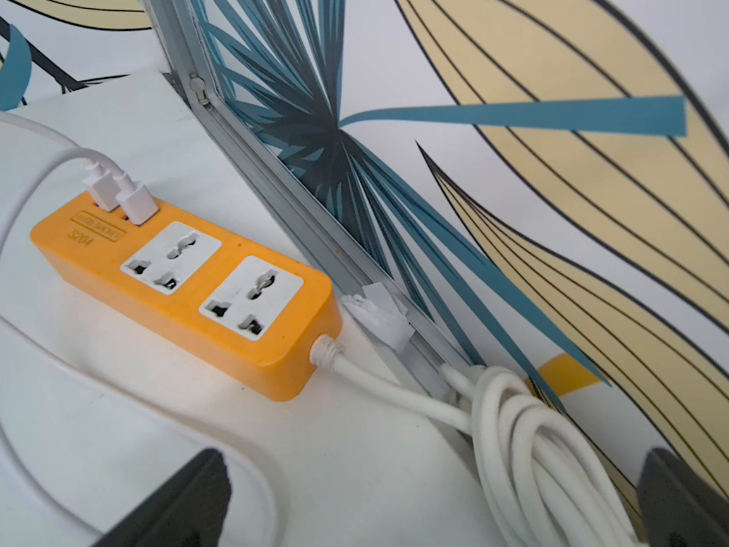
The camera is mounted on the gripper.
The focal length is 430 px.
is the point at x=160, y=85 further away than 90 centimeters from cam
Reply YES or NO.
NO
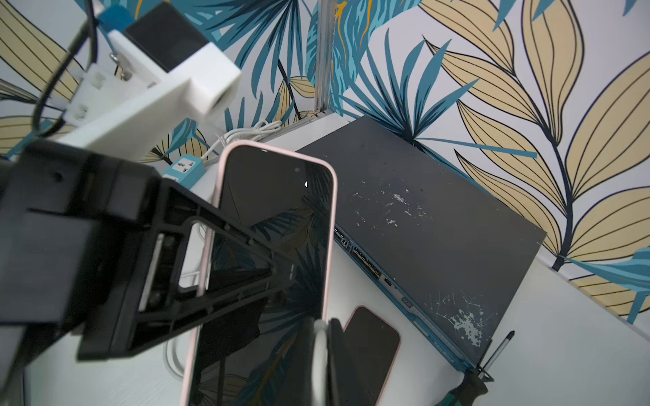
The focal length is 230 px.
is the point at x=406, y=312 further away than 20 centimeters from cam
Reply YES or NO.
YES
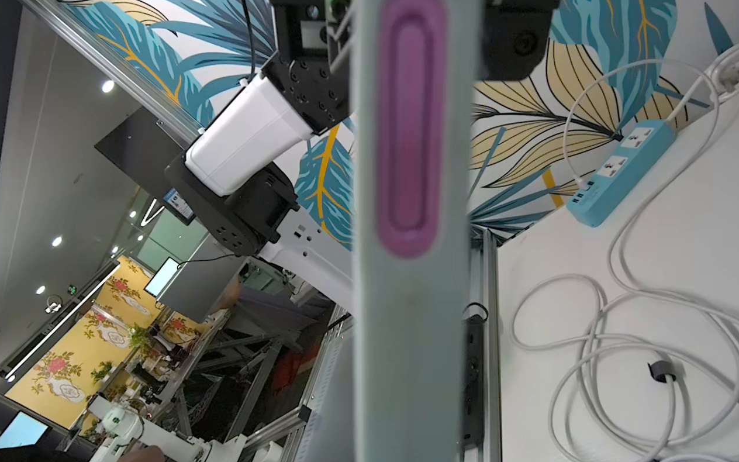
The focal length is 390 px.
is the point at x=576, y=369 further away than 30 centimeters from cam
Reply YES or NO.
YES
